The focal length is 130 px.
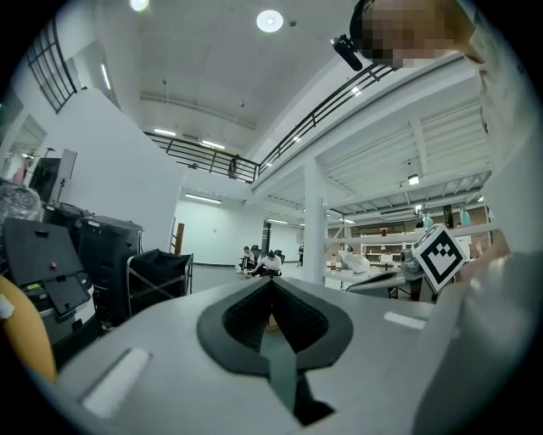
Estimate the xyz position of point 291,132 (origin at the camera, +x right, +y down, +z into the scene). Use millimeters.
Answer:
(488, -2063, 2844)

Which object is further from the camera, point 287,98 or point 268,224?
point 268,224

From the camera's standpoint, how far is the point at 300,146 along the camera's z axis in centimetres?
203.6

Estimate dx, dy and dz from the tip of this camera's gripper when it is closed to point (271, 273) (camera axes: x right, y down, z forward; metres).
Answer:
(-0.027, 1.568, 3.232)

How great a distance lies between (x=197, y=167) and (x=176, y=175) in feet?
6.510

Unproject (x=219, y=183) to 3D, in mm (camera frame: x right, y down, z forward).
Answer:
(-1525, -933, 3522)

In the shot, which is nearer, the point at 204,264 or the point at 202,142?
the point at 204,264

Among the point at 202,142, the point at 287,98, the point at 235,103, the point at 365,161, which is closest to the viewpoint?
the point at 365,161

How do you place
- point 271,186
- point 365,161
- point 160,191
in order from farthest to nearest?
point 271,186, point 365,161, point 160,191

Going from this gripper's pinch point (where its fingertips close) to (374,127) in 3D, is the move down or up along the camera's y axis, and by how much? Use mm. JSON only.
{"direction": "up", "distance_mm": 1142}

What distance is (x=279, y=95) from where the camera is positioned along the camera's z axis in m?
3.403

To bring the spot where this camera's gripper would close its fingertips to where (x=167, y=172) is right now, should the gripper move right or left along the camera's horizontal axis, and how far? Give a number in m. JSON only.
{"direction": "left", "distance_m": 1.563}

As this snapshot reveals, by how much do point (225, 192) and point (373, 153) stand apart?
12.045 ft

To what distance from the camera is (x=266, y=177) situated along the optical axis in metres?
3.133

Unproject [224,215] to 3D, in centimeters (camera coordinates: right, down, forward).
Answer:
(-176.9, 0.9, 462.5)

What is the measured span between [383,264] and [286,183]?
5.369m

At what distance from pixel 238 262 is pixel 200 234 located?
1.711 m

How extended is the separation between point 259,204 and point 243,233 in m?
1.415

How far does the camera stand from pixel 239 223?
15.958 ft

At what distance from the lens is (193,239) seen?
3.947 m

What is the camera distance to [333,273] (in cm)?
138.7

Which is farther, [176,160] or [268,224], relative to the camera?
[268,224]

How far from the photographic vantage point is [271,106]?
153.53 inches

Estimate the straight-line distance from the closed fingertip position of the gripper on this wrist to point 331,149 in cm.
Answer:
202.0

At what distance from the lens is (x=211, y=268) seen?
368.9 centimetres

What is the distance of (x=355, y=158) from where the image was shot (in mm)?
2015

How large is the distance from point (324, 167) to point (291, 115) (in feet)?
9.808
